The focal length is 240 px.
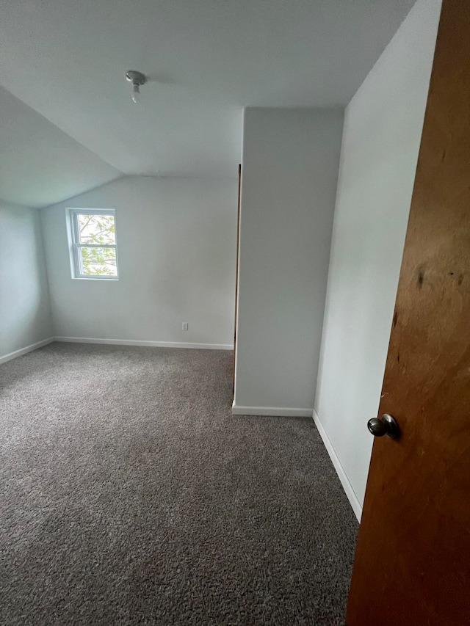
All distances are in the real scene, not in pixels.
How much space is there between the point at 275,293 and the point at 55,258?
3.57 meters

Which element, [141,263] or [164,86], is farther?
[141,263]

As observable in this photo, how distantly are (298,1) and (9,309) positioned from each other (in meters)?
4.09

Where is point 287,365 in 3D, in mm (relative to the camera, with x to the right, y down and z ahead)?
(456, 459, 2100)

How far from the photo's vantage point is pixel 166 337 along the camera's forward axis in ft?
12.6

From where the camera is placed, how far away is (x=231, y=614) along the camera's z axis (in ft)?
3.10

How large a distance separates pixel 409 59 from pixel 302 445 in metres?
2.26

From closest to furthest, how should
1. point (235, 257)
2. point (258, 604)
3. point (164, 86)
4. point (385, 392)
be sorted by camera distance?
point (385, 392), point (258, 604), point (164, 86), point (235, 257)

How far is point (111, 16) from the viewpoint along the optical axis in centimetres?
108

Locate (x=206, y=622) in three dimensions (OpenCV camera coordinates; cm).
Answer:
(-11, 118, 92)

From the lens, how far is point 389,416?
2.14 ft

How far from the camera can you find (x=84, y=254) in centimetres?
376

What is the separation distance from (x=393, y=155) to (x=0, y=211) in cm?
409

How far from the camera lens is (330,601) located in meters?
0.99

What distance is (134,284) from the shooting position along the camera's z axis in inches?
145

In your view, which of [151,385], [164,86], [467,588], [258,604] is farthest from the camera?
[151,385]

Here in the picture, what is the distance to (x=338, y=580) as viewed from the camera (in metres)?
1.06

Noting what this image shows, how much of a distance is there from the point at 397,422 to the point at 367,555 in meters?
0.50

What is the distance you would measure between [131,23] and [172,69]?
0.31 metres

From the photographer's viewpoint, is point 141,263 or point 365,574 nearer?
point 365,574

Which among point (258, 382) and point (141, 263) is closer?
point (258, 382)

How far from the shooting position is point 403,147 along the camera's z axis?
1.06 m

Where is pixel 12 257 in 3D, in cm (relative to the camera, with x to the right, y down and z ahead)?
(-292, -72, 317)
